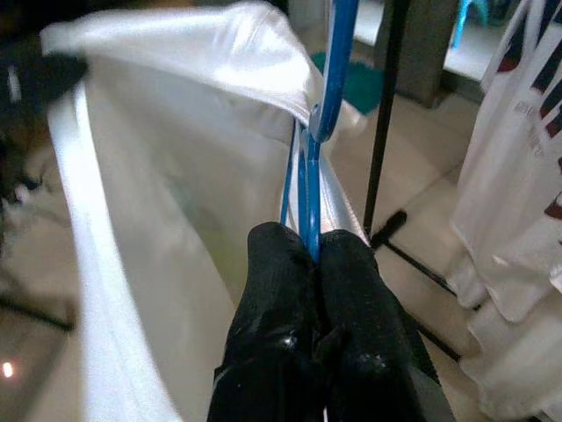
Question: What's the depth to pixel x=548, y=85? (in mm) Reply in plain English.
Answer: The distance from the camera to pixel x=548, y=85 is 423 millimetres.

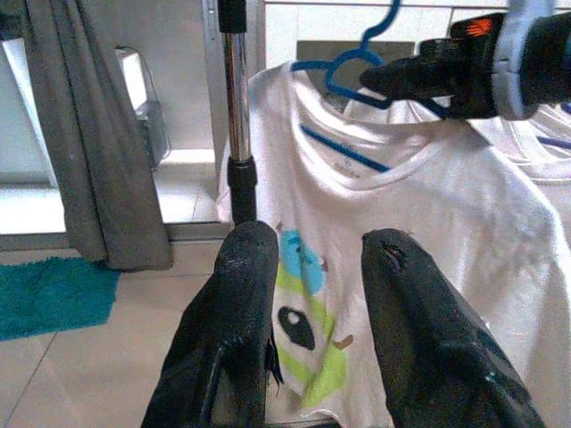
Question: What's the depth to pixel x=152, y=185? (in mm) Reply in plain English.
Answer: The distance from the camera to pixel x=152, y=185 is 1094 millimetres.

